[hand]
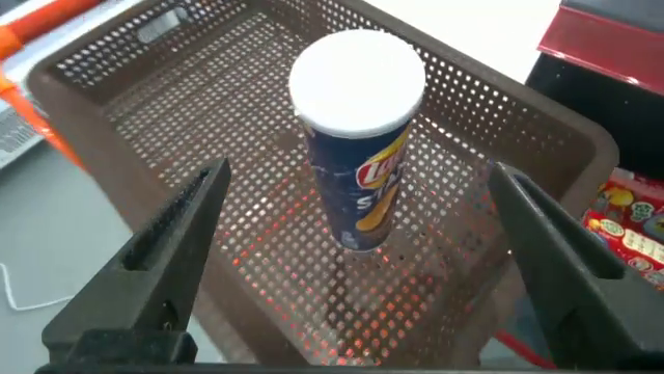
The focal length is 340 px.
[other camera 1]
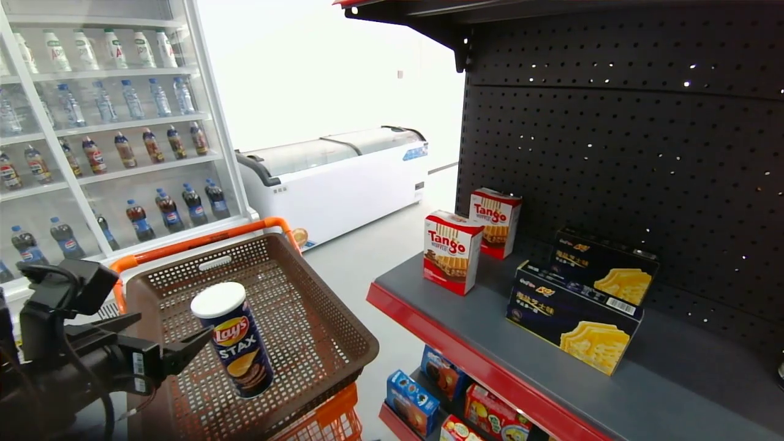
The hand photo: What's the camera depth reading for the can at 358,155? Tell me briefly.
The can at 358,155 is at a depth of 19.1 centimeters.
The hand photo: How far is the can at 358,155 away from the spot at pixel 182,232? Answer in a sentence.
Taking depth into account, the can at 358,155 and the spot at pixel 182,232 are 11.8 centimeters apart.
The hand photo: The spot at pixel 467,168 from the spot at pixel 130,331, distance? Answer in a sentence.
Going straight from the spot at pixel 467,168 to the spot at pixel 130,331 covers 39.2 centimeters.
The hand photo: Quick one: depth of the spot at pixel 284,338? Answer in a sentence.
The z-distance from the camera to the spot at pixel 284,338 is 32.9 centimeters.
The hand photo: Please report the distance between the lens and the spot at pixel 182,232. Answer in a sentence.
The estimated depth of the spot at pixel 182,232 from the camera is 9.0 centimeters.
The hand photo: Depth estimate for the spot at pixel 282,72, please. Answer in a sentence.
The spot at pixel 282,72 has a depth from the camera of 48.9 centimeters.
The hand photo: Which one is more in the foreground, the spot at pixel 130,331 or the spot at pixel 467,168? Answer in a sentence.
Of the spot at pixel 467,168 and the spot at pixel 130,331, the one nearer the lens is the spot at pixel 130,331.
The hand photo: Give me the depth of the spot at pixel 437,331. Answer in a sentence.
The estimated depth of the spot at pixel 437,331 from the camera is 32.2 centimeters.
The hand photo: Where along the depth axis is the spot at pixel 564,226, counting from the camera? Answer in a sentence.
The estimated depth of the spot at pixel 564,226 from the camera is 9.4 centimeters.
